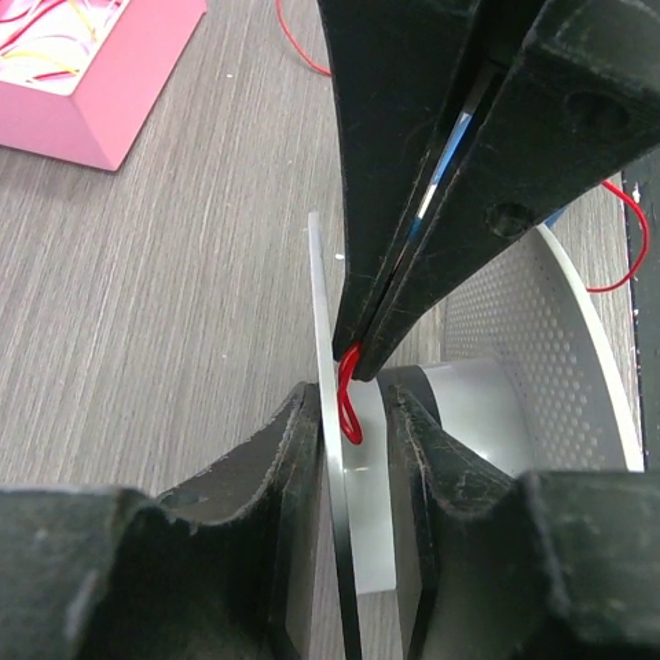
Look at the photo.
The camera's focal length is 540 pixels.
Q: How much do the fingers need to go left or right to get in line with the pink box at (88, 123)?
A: left by 16.2 cm
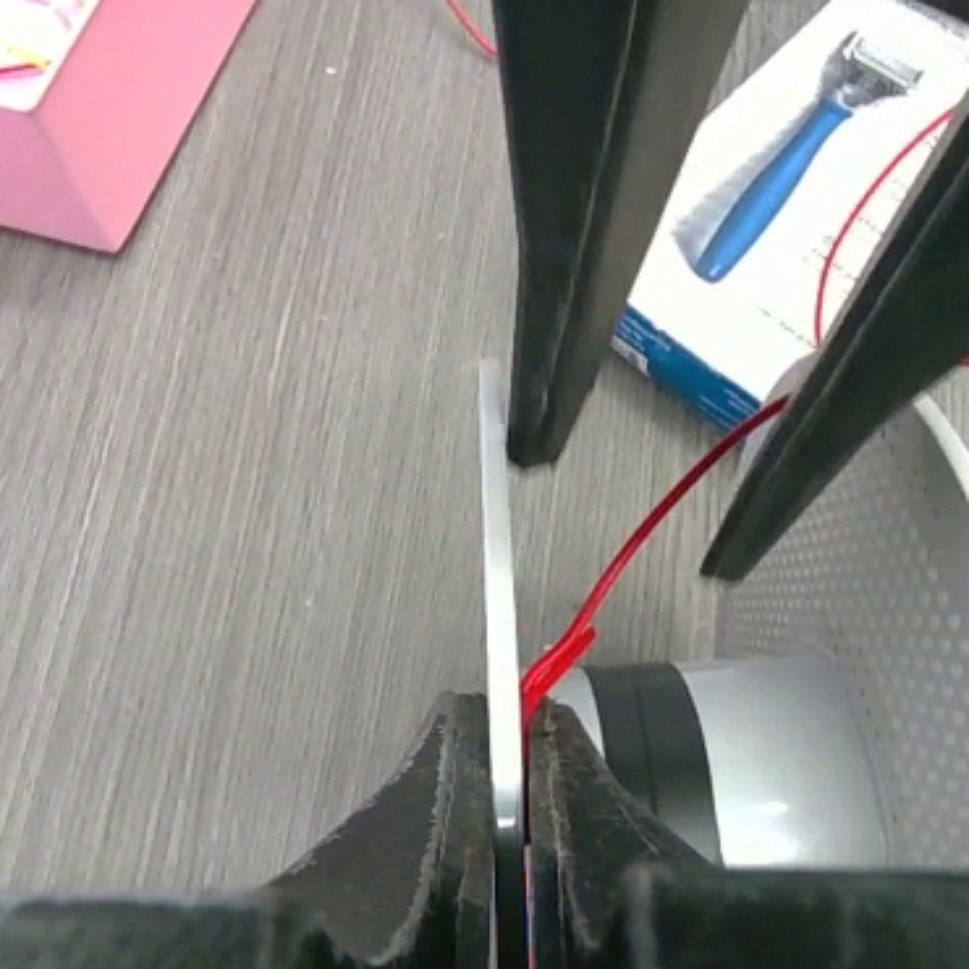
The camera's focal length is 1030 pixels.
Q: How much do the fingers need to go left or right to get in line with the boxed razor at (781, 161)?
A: right by 8.9 cm
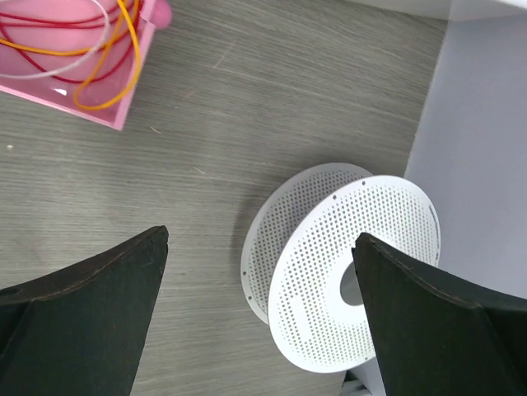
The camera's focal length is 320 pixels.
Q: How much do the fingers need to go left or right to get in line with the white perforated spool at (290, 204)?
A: right by 2.8 cm
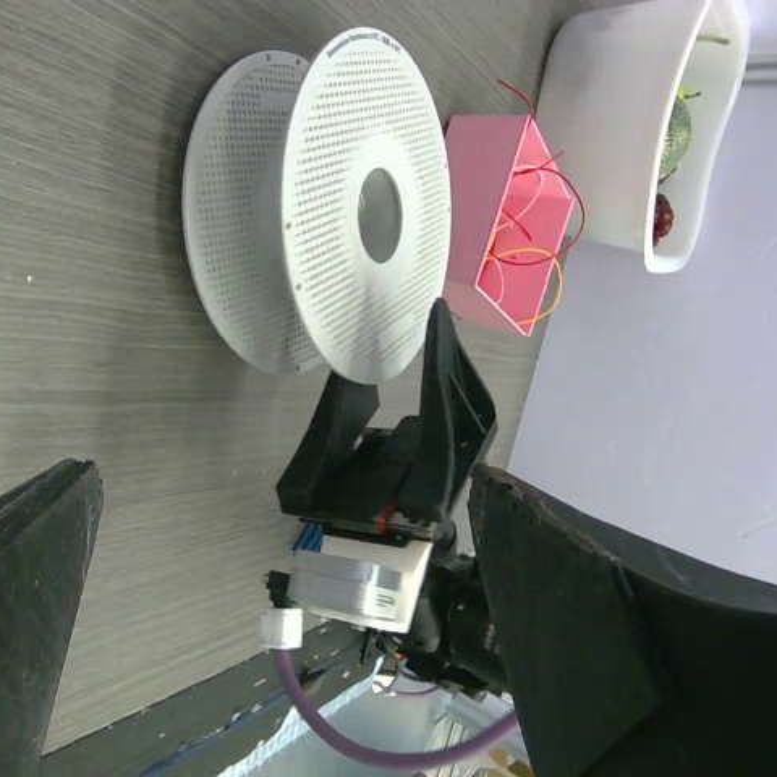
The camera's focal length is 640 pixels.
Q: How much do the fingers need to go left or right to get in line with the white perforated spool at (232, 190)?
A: left by 3.0 cm
